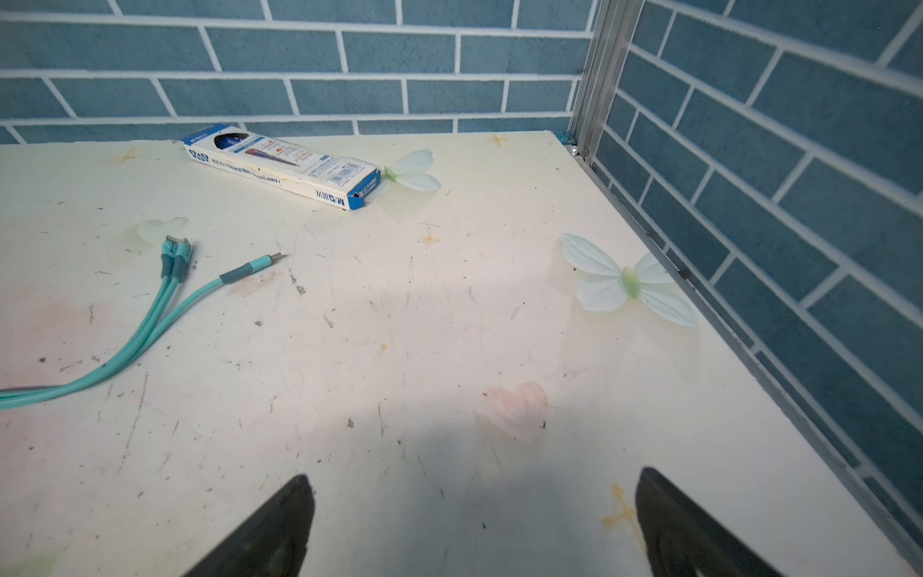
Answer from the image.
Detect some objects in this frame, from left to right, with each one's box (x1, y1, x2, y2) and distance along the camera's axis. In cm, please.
teal charging cable: [0, 237, 283, 410], 22.6 cm
blue and white box: [180, 124, 381, 211], 27.9 cm

